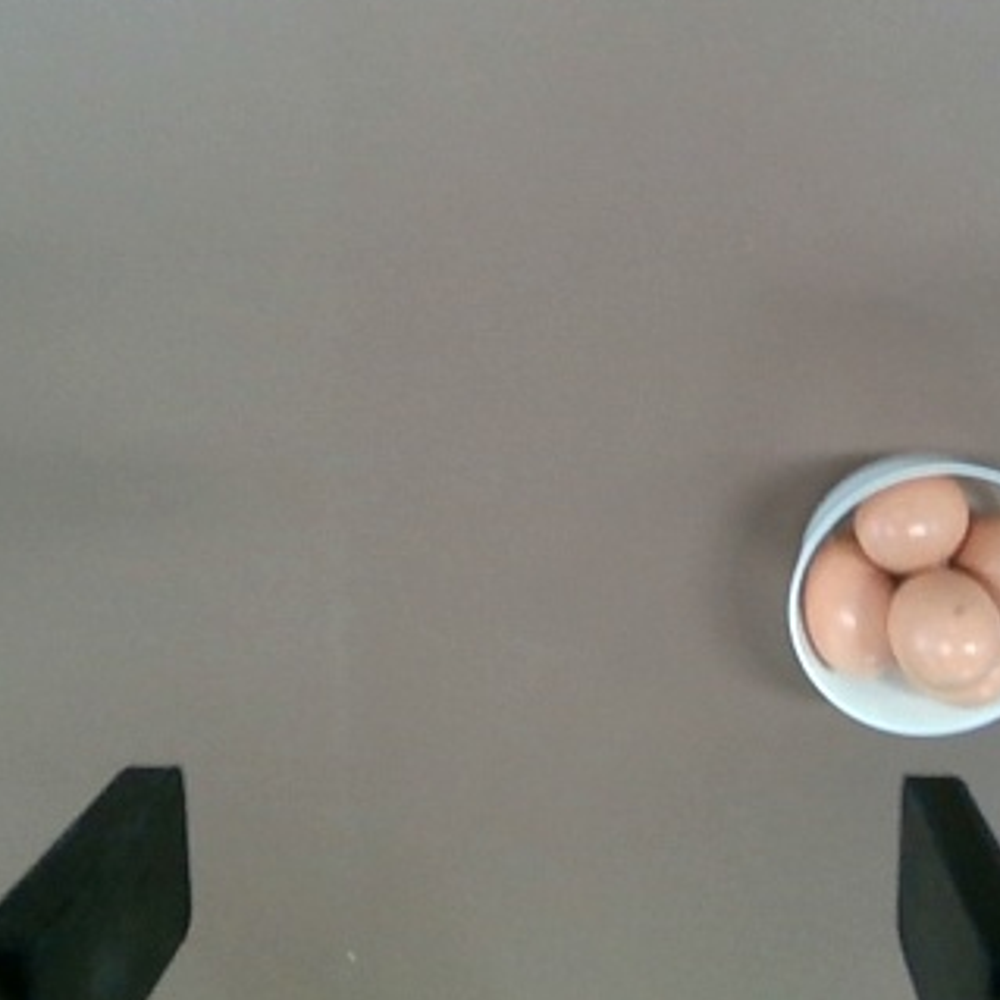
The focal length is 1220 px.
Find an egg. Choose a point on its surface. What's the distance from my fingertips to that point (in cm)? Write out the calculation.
Where the fingertips would meet: pixel (554, 800), depth ≈ 16.4 cm
Egg: pixel (910, 528), depth ≈ 47.1 cm
Forward = object depth - fingertip depth = 47.1 - 16.4 = 30.7 cm
Right of the fingertips ≈ 11.8 cm
Down from the fingertips ≈ 0.6 cm
Straight-line distance = √(forward² + right² + down²) = √(30.7² + 11.8² + 0.6²) = 32.9 cm
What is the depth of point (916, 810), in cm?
13.9
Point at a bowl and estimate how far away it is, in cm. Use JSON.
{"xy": [888, 700], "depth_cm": 49.6}
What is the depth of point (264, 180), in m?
0.48
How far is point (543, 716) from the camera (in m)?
0.54
